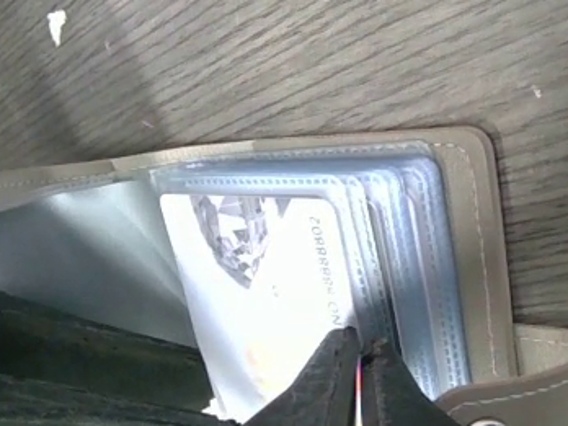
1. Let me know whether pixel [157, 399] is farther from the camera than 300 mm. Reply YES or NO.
NO.
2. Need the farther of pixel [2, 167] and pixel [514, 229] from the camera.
pixel [2, 167]
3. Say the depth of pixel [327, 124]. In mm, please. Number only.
152
